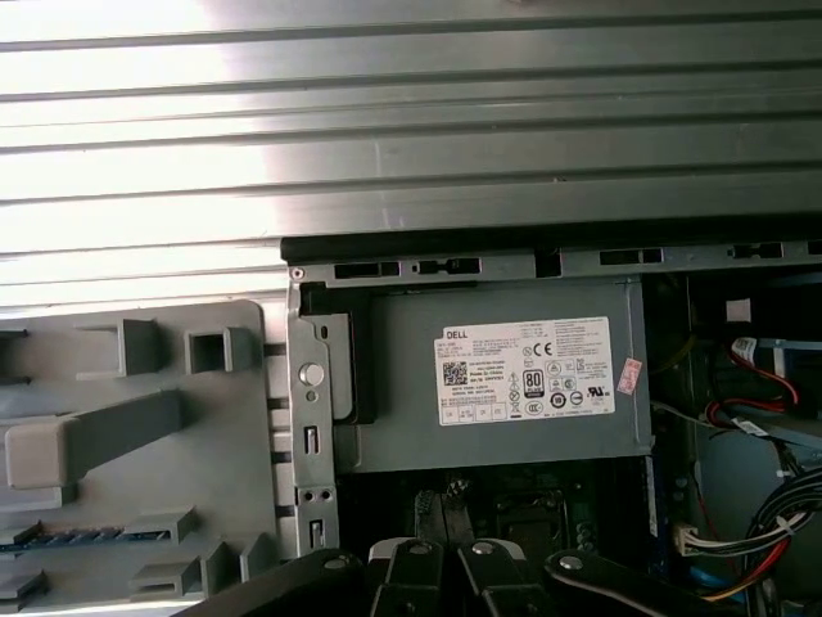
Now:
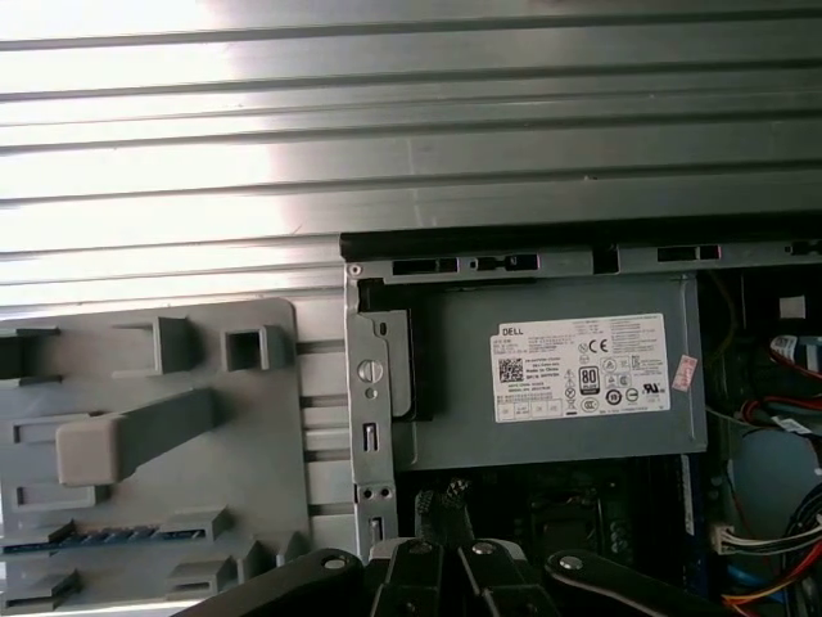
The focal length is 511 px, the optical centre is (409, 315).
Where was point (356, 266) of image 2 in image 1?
[298, 270]
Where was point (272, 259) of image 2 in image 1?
[242, 261]
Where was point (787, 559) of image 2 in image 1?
[749, 560]
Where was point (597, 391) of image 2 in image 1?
[542, 394]
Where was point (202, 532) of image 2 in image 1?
[167, 533]
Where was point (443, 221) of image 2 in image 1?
[411, 223]
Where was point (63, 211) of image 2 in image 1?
[32, 213]
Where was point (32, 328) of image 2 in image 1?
[2, 330]
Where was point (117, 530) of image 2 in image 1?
[84, 531]
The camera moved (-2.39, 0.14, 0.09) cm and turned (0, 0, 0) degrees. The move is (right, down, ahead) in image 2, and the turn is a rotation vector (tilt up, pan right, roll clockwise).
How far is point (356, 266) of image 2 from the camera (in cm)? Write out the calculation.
In image 1: (298, 270)
Lens distortion: small
With the camera's turn undone = (298, 270) rotated by (0, 0, 0) degrees = (298, 270)
Parallax in x = 298 - 356 = -58 px
Pixels from centre = 298 - 409 = -111 px
Depth = (focal length × move right - pixels from centre × move ahead) / parallax = (511 × (-2.39) - (-111) × 0.09) / (-58) = (-1221.29 - (-9.99)) / (-58) = -1211.3 / (-58) = 20.9 cm
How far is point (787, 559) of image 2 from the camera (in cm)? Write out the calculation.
In image 1: (749, 560)
Lens distortion: small
With the camera's turn undone = (749, 560) rotated by (0, 0, 0) degrees = (749, 560)
Parallax in x = 749 - 787 = -38 px
Pixels from centre = 749 - 409 = 340 px
Depth = (focal length × move right - pixels from centre × move ahead) / parallax = (511 × (-2.39) - 340 × 0.09) / (-38) = (-1221.29 - 30.6) / (-38) = -1251.89 / (-38) = 32.9 cm
